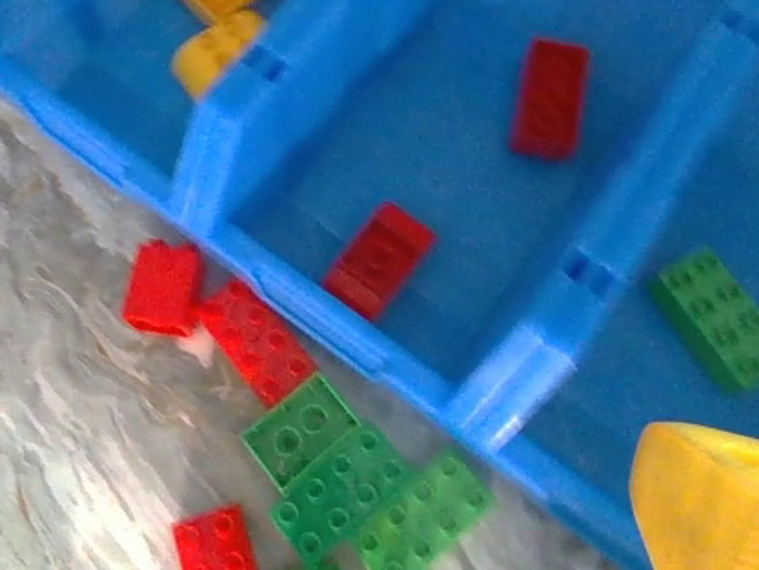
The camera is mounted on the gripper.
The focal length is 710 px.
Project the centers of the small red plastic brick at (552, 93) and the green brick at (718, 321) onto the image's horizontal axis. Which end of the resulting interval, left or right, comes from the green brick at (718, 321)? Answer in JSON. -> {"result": "right"}
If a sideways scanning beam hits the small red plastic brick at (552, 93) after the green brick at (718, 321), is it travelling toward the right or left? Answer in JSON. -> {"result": "left"}
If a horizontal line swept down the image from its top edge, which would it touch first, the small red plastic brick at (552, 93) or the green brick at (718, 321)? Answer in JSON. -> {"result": "the small red plastic brick"}
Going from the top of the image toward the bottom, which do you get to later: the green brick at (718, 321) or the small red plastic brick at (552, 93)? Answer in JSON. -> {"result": "the green brick"}
